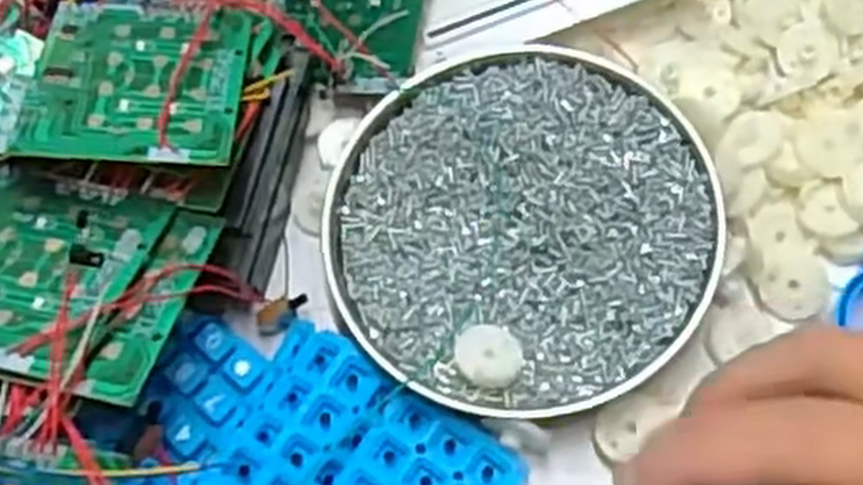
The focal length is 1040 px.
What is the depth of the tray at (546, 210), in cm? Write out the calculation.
Endpoints: (318, 231), (725, 231)
Actual size ≈ 14.5 cm
Size in pixels = 725 − 318 = 407 px
Distance = focal length × actual size / size in pixels = 1040 × 14.5 / 407 = 37.1 cm
